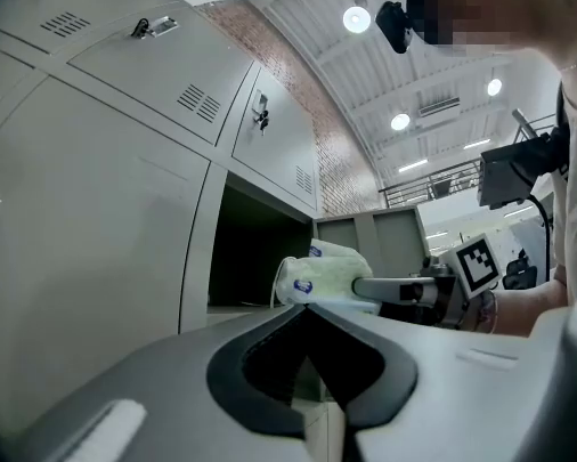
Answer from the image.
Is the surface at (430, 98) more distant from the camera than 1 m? yes
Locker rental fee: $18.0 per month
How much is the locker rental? The locker rental is $18.0 per month.
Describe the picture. A wide-angle wrist view shows grey metal lockers, one of them open, with a pale item held at its opening by a gripper, in a room with a brick wall and a high white ceiling.
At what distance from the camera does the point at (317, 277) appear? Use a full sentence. The depth of the point at (317, 277) is 0.22 m.
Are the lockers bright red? No, they are grey.
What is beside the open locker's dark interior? A pale, whitish-green item with blue marks is at the opening of the locker.
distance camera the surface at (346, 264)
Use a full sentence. The surface at (346, 264) appears at a camera distance of 0.23 m.
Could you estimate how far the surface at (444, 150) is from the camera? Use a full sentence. Looking through the camera, the surface at (444, 150) is about 4.11 m away.
